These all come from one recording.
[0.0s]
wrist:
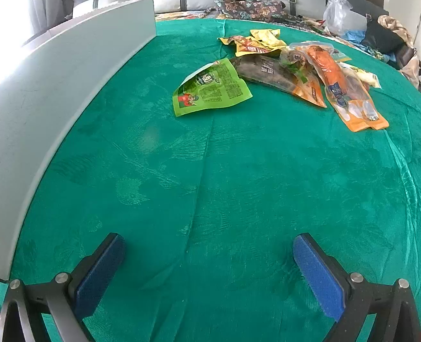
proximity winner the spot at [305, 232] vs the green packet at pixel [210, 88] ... The spot at [305, 232].
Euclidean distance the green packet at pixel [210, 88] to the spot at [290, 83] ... 9.8 cm.
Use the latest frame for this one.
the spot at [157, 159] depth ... 14.5 cm.
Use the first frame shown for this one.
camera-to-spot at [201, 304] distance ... 8.8 cm.
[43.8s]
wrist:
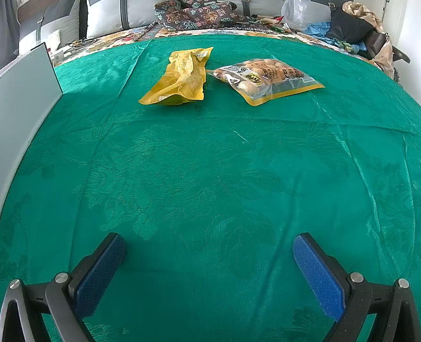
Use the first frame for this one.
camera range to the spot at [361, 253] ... 10.0 cm.
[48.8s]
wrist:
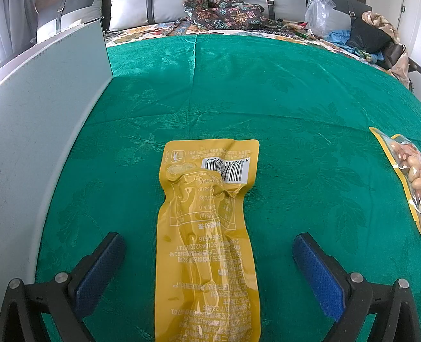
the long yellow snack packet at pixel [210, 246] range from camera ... 8.6 cm.
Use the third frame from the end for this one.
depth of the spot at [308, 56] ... 22.8 cm.
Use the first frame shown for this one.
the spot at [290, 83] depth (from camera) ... 20.2 cm.
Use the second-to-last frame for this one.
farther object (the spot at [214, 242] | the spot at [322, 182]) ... The spot at [322, 182].
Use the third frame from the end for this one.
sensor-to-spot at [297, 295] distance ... 8.9 cm.
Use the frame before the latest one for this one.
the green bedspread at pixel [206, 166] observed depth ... 14.5 cm.
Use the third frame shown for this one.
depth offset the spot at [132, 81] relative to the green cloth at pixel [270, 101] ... 3.5 cm.
